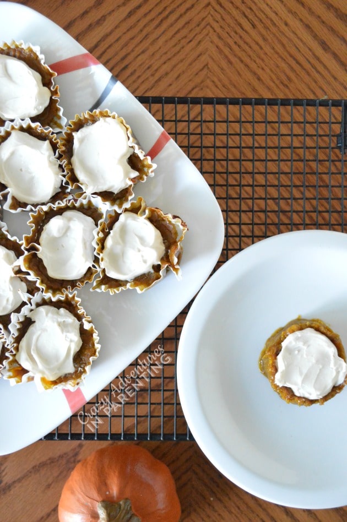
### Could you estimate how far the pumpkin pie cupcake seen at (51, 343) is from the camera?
50.9 centimetres

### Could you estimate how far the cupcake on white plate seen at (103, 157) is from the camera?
50.7 centimetres

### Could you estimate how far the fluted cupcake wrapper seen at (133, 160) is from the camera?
51.5 centimetres

